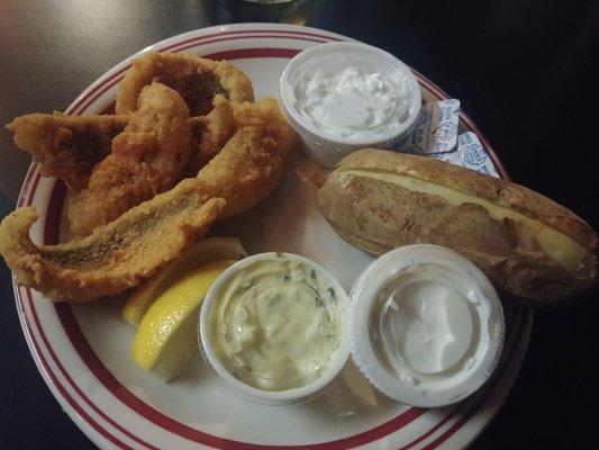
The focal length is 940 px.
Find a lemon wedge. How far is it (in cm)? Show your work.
Position in the image: (174, 322)
Endpoints: (147, 370), (211, 261)
Span in pixels = sqrt((211 - 147)^2 + (370 - 261)^2) = 126 px
Actual span ≈ 5.6 cm
Distance from the camera = focal length * actual span / span in pixels = 940 * 5.6 / 126 = 41.8 cm
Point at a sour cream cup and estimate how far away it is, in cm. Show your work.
Position in the image: (426, 325)
Endpoints: (392, 250), (459, 401)
Span in pixels = sqrt((459 - 392)^2 + (401 - 250)^2) = 165 px
Actual span ≈ 7.1 cm
Distance from the camera = focal length * actual span / span in pixels = 940 * 7.1 / 165 = 40.4 cm
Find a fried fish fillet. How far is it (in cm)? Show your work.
Position in the image: (136, 161)
Endpoints: (79, 235), (183, 101)
Span in pixels = sqrt((183 - 79)^2 + (235 - 101)^2) = 170 px
Actual span ≈ 8.1 cm
Distance from the camera = focal length * actual span / span in pixels = 940 * 8.1 / 170 = 44.8 cm
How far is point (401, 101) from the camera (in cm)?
48.1
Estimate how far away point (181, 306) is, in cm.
41.5
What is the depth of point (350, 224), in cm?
44.5
